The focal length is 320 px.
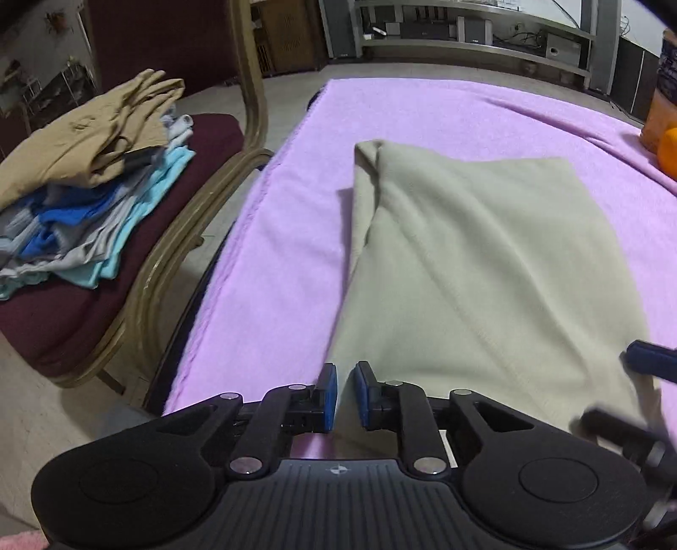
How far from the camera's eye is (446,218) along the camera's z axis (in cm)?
18.8

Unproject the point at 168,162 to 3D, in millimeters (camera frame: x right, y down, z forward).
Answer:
(-165, -133, 249)

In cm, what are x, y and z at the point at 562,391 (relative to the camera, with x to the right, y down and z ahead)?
(11.6, 4.7, 13.2)

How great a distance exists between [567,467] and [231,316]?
0.689 feet

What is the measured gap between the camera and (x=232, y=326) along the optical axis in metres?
0.210

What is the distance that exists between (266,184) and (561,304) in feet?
0.910

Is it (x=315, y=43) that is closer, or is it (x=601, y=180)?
(x=601, y=180)

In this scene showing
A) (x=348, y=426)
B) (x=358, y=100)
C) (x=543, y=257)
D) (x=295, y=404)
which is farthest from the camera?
(x=358, y=100)

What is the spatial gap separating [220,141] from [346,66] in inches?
81.52

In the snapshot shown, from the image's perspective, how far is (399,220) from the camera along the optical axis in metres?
0.195

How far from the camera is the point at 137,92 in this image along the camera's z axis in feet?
0.716

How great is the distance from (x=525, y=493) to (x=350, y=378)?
115 mm

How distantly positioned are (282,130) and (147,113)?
1171 millimetres

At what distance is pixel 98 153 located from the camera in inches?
6.44

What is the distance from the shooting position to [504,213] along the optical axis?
184 mm

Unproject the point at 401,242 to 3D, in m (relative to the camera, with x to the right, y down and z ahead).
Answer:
(0.037, -0.035, 0.188)

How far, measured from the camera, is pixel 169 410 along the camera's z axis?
17.6 centimetres

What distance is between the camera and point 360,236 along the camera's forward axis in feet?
0.676

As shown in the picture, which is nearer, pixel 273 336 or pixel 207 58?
pixel 273 336

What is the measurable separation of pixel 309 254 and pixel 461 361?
0.137m

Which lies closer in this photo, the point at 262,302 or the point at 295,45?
the point at 262,302

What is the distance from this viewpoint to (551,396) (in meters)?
0.132

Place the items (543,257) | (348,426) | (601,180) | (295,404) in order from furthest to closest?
(601,180) → (543,257) → (348,426) → (295,404)
